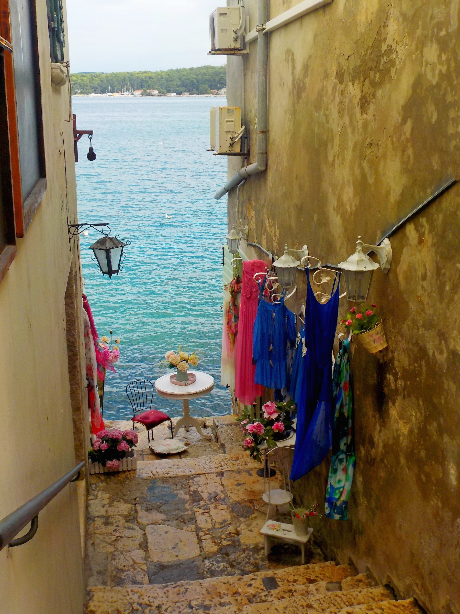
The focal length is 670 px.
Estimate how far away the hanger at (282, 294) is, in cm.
621.5
